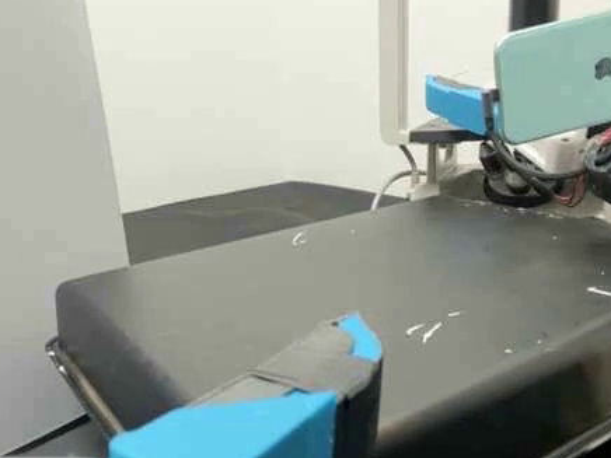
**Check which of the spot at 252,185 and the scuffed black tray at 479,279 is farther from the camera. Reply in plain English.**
Depth comparison of the spot at 252,185 and the scuffed black tray at 479,279: the farther is the spot at 252,185.

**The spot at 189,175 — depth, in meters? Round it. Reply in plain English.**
The distance between the lens and the spot at 189,175 is 1.33 meters.

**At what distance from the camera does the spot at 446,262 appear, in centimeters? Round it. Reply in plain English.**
The camera sees the spot at 446,262 at a depth of 40 centimeters.

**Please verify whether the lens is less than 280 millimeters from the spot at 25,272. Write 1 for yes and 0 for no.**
0

